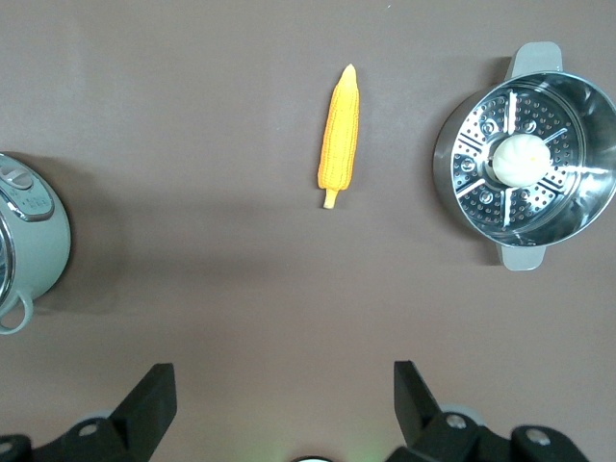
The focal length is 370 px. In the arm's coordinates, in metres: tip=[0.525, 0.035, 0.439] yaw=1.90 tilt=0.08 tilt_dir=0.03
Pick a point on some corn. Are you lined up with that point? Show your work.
Corn: at (334, 175)
Where the gripper would land: (307, 216)
Offset right in the picture ≈ 0.040 m
Offset up in the picture ≈ 0.065 m
Picture right, in the arm's axes = (cos(yaw), sin(yaw)) = (cos(1.90), sin(1.90)) = (-0.323, 0.946)
Picture up, in the arm's axes = (-sin(yaw), cos(yaw)) = (-0.946, -0.323)
Move = offset right · picture right + offset up · picture up = 0.040 · (-0.323, 0.946) + 0.065 · (-0.946, -0.323) = (-0.074, 0.017) m
Target = tip + move = (0.525, 0.035) + (-0.074, 0.017) = (0.451, 0.052) m
Distance to move = √((-0.074)² + 0.017²) = 0.076 m
Lined up (within 0.02 m)? 0.076 ≥ 0.02, so no
